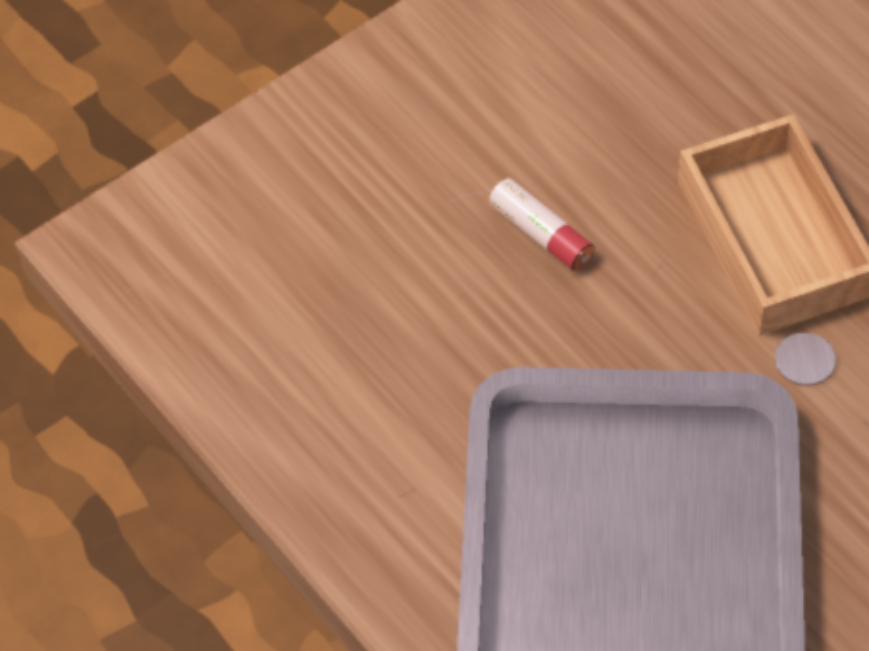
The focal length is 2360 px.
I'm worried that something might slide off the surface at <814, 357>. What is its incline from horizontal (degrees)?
0 deg.
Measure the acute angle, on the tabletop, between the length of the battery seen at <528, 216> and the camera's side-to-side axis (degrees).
46 deg.
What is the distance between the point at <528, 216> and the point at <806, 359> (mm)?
133 millimetres.
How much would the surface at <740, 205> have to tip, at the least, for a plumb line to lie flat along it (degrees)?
90 deg.
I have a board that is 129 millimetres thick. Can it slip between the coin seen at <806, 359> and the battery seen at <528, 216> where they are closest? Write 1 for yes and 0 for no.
0
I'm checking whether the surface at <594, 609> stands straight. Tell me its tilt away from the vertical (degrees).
90 deg.
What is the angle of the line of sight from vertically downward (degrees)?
33 deg.
